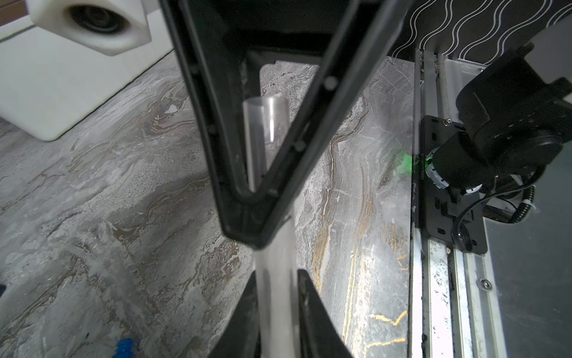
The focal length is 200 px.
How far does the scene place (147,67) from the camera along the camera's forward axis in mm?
375

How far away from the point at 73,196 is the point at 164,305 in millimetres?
186

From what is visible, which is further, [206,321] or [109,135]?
[109,135]

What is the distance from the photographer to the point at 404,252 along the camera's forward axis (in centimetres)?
24.2

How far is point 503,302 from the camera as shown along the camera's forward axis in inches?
8.65

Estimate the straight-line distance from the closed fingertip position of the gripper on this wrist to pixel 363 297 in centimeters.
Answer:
17.1

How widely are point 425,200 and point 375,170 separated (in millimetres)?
70

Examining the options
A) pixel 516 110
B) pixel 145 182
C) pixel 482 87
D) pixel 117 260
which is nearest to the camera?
pixel 516 110

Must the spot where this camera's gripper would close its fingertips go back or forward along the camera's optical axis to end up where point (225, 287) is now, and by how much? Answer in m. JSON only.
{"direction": "forward", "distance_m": 0.121}

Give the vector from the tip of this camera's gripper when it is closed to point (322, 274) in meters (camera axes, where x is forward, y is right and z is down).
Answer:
(0.131, 0.045, 0.060)

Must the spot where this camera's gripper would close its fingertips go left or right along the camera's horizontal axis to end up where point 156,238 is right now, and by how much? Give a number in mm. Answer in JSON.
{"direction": "left", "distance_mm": 149}

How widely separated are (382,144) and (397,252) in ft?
0.50

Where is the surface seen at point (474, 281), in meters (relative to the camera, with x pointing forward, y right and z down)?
(0.228, 0.219, 0.120)

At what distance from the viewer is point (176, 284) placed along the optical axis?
0.21m

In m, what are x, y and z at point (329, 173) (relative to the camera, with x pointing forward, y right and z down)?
(0.288, 0.067, 0.005)

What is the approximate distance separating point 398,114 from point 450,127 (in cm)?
8.3

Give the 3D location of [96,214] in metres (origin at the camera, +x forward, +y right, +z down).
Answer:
(0.248, -0.231, 0.053)

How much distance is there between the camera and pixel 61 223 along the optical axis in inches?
9.50

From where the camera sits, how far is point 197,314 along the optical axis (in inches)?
8.03

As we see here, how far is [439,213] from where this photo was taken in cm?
25.5

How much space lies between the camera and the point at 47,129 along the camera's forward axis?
0.951 feet

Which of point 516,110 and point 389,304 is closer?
point 516,110

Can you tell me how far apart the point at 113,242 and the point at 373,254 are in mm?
306

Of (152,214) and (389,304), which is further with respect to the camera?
(152,214)

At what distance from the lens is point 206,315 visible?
0.669ft

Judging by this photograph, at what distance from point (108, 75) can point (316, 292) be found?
1.396 ft

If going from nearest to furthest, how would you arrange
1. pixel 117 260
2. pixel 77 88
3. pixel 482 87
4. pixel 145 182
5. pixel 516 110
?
pixel 516 110
pixel 482 87
pixel 117 260
pixel 145 182
pixel 77 88
